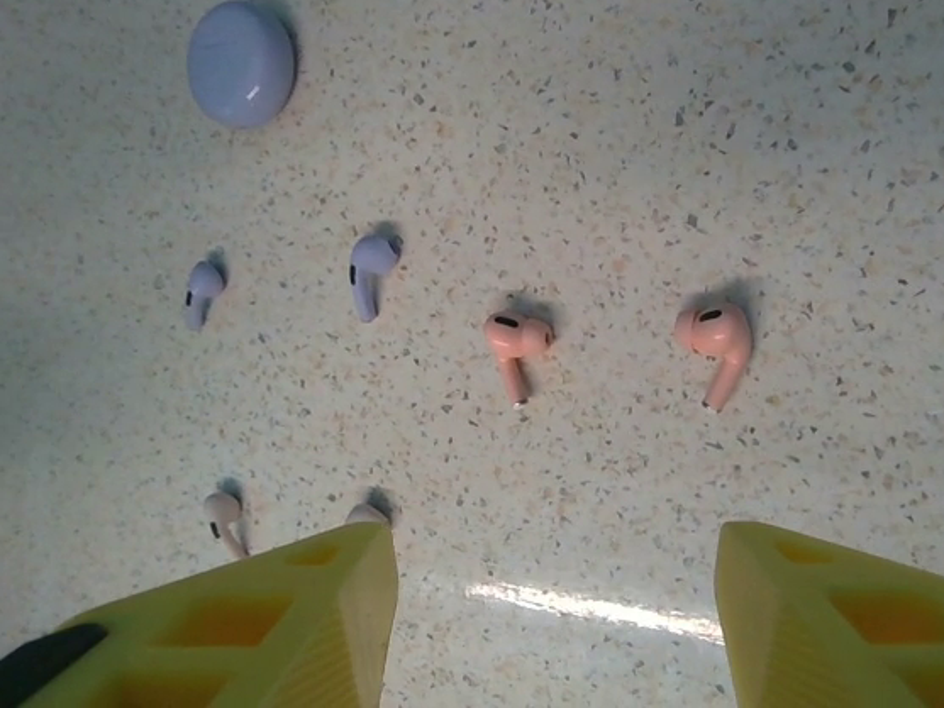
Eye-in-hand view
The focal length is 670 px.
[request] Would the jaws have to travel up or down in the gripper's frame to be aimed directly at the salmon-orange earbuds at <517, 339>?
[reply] Down
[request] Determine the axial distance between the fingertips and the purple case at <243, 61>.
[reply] 0.201m
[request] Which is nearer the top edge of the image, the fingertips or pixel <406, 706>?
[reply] The fingertips
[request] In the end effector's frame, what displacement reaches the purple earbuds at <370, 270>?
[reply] 0.066m to the left / 0.023m down / 0.157m forward
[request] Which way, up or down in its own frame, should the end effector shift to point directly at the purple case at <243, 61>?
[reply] Up
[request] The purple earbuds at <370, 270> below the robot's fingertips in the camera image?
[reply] No
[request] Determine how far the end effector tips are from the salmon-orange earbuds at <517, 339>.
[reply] 0.124m
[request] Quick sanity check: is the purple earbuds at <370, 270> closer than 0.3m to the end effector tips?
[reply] Yes
